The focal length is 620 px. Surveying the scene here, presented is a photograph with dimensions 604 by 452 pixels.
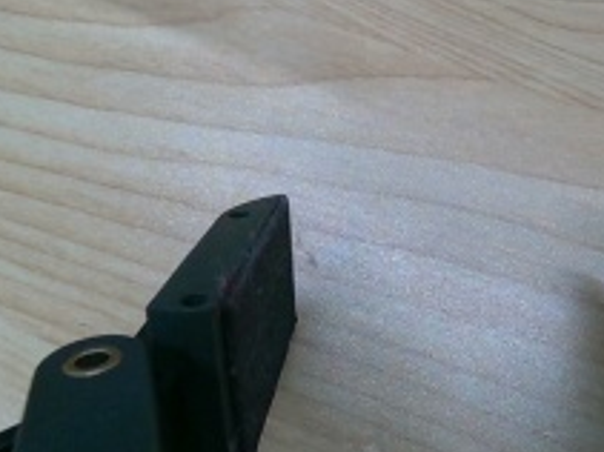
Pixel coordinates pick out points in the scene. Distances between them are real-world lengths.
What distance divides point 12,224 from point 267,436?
64 mm

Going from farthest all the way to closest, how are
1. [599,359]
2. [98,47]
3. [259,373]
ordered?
[98,47], [599,359], [259,373]

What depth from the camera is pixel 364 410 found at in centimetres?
9.9

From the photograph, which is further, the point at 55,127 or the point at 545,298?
the point at 55,127

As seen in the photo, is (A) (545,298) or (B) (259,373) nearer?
(B) (259,373)

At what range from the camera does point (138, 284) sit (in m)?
0.115

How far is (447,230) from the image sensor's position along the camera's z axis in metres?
0.112

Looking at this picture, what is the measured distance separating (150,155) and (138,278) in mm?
27

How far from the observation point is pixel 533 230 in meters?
0.109

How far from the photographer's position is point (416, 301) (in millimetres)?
106

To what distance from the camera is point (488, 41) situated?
0.133m

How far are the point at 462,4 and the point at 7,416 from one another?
0.122 meters

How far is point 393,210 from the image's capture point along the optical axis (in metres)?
0.116

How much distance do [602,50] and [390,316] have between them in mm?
79

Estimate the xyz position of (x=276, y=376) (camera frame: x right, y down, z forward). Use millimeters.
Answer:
(-3, 20, 85)

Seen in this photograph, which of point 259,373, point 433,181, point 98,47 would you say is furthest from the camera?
point 98,47

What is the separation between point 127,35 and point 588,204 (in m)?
0.107

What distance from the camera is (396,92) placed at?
0.424 ft

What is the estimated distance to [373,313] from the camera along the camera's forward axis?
0.348 ft

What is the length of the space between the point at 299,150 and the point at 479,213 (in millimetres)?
38

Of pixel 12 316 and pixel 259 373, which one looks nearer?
pixel 259 373

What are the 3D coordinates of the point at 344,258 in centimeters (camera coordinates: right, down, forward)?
(0.8, 0.6, 11.2)

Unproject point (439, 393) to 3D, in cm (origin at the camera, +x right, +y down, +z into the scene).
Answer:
(2.2, 2.7, 9.8)
